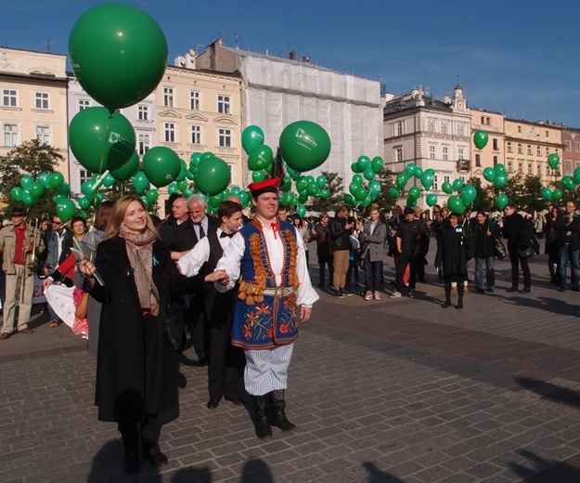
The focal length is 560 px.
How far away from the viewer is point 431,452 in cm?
410

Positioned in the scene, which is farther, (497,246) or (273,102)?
(273,102)

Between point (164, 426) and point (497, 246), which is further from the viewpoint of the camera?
point (497, 246)

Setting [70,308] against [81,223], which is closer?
[70,308]

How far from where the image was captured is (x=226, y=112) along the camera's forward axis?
4934 centimetres

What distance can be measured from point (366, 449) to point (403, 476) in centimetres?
48

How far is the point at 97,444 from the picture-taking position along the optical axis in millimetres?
4398

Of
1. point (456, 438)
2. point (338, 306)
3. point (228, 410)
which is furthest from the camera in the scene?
point (338, 306)

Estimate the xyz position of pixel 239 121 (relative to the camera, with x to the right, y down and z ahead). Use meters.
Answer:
(-4.47, -10.72, 49.97)

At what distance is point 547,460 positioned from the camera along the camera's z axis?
3932 mm

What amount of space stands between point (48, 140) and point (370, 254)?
37828 mm

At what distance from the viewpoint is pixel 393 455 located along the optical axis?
13.4ft

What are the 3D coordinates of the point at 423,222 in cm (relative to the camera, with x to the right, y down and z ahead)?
(305, -43, 1277)

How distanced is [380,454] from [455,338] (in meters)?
4.03

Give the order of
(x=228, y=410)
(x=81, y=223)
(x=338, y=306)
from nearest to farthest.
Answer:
(x=228, y=410)
(x=81, y=223)
(x=338, y=306)

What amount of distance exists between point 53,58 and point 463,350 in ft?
143

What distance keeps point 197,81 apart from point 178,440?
1831 inches

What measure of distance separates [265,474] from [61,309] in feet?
12.6

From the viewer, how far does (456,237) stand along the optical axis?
10.6m

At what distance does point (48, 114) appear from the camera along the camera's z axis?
139ft

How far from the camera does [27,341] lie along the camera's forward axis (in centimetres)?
833

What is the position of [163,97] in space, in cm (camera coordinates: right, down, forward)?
(-1044, -1194, 4634)

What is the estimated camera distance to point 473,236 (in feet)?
41.5
